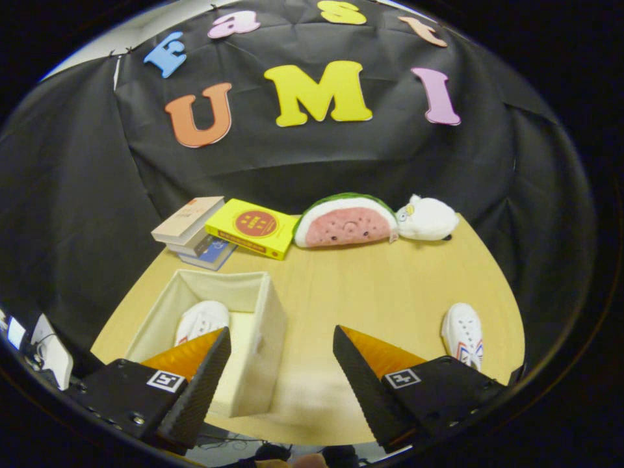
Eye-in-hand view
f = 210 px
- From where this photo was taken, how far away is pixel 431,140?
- ~66.5 centimetres
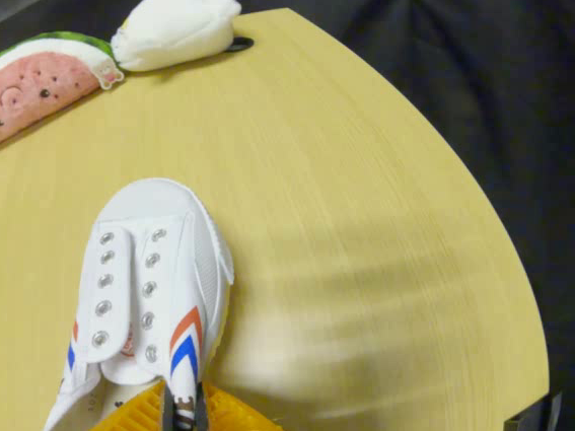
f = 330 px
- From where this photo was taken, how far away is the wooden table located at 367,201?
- ~25.9 centimetres
